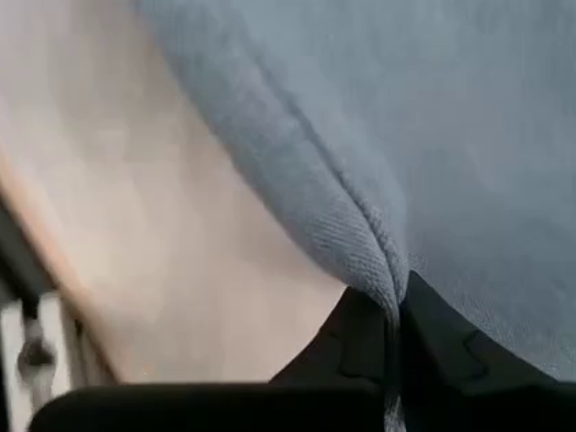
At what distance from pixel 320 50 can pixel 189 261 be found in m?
0.081

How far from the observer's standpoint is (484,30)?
133 millimetres

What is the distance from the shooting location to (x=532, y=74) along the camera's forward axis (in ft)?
0.463

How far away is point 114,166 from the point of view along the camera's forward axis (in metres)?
0.138

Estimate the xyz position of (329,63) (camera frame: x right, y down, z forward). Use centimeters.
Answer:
(1.3, -4.5, 13.0)

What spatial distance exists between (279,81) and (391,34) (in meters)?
0.038

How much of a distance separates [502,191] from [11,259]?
16.4 centimetres

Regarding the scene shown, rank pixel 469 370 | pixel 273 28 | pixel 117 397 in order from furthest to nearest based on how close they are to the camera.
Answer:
pixel 273 28 > pixel 469 370 > pixel 117 397

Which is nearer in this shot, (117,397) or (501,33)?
(117,397)

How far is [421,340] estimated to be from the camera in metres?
0.070

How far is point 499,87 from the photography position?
14.1 cm

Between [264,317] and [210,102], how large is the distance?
84 millimetres

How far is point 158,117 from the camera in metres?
0.133

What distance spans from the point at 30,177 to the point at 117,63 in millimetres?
42

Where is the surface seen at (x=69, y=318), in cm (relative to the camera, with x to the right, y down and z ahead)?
(-7.2, 3.4, 15.7)

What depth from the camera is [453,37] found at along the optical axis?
0.436 ft

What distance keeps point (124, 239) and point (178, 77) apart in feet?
0.181

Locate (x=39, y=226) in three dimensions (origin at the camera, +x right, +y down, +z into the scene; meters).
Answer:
(-0.074, 0.003, 0.143)

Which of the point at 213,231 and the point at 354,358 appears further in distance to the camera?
the point at 213,231

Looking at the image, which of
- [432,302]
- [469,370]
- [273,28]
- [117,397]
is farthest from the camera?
[273,28]

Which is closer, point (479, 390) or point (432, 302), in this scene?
point (479, 390)

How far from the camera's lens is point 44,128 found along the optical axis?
0.428ft

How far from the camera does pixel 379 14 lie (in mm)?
127
